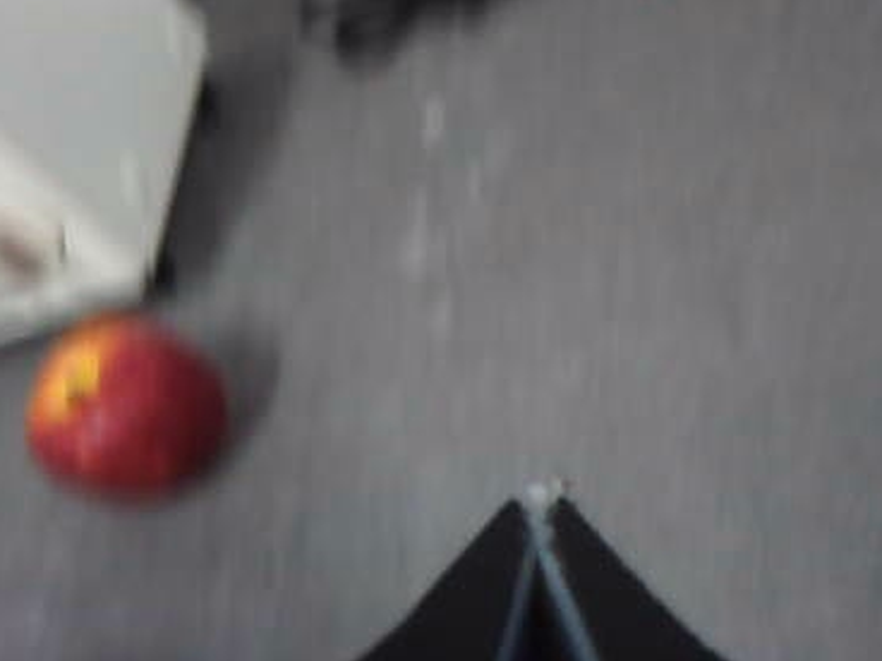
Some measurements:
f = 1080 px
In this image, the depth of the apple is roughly 42.1 cm.
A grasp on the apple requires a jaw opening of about 8.0 cm.
